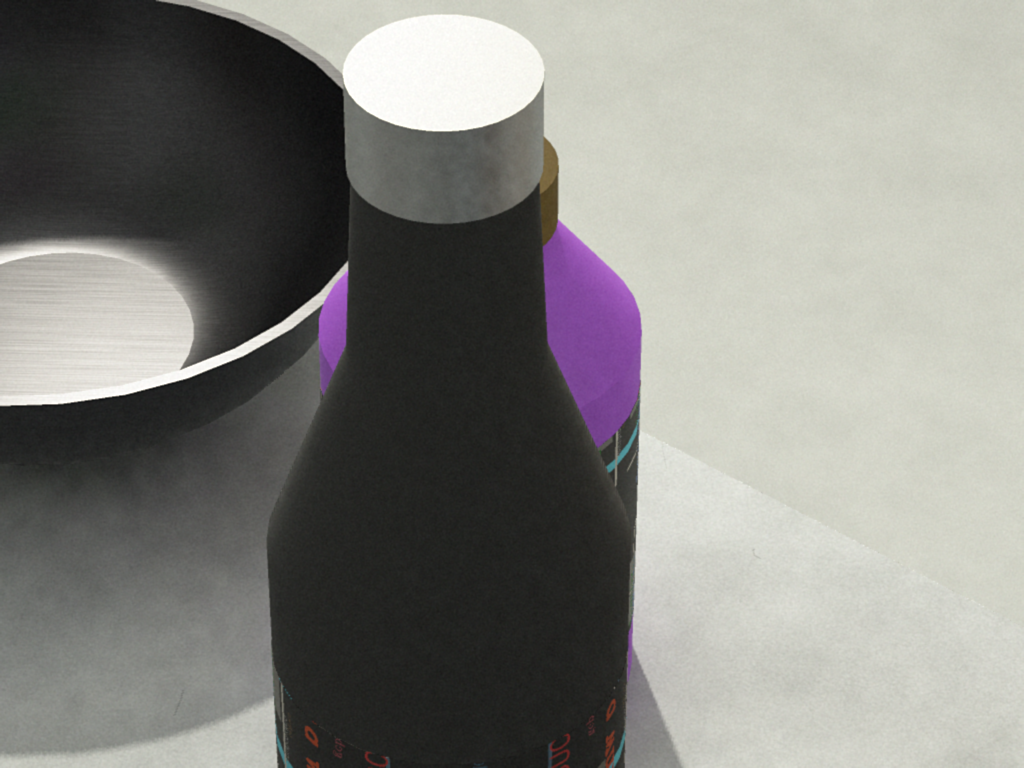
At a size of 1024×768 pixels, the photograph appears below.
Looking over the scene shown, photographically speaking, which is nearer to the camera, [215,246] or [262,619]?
[262,619]

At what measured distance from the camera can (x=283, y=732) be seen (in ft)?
2.13

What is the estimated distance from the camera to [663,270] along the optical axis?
6.256 feet

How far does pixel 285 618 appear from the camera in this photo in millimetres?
630

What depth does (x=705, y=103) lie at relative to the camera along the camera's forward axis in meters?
2.02

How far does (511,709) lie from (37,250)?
0.32 metres

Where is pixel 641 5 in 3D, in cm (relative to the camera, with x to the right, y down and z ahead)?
(7.0, -20.4, 208.4)

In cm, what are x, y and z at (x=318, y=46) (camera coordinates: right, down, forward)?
(-10.3, -17.9, 205.4)

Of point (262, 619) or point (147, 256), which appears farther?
point (147, 256)

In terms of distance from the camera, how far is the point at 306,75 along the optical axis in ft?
2.95

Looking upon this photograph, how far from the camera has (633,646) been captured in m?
0.82

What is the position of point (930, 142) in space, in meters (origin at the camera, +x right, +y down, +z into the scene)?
(0.215, -0.124, 1.989)

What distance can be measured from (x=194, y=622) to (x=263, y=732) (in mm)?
37

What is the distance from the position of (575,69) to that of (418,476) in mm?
1447

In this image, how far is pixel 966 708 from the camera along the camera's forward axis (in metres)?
0.80

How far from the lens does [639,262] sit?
1.91 metres

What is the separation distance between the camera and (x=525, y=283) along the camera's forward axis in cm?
59.2

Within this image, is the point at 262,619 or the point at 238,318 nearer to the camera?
the point at 262,619

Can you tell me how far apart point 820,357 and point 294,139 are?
3.193ft

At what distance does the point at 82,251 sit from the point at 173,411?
4.21 inches

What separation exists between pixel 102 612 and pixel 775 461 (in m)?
0.99
